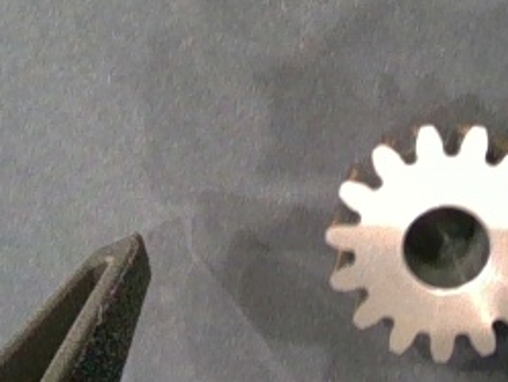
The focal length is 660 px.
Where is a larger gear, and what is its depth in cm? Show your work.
Pixel: (445, 242)
Edges: (447, 154), (447, 358)
Apparent size = 358 - 154 = 204 px
True size: about 3.8 cm
Distance = focal length * true size / apparent size = 660 * 3.8 / 204 = 12.3 cm
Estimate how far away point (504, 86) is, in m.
0.129
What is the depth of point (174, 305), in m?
0.146
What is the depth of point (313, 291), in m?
0.143
